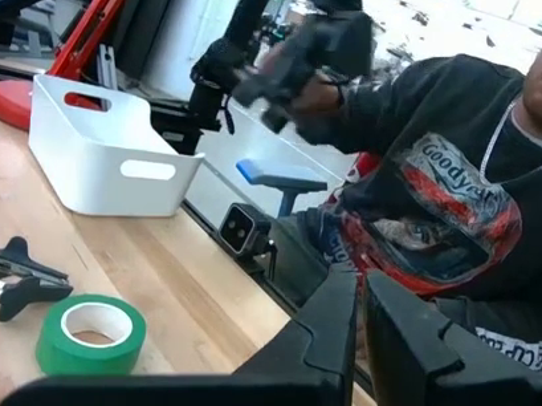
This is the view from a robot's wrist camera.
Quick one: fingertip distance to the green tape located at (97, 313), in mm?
My estimate: 255 mm.
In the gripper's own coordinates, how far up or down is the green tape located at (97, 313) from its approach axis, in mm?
Go 112 mm down.
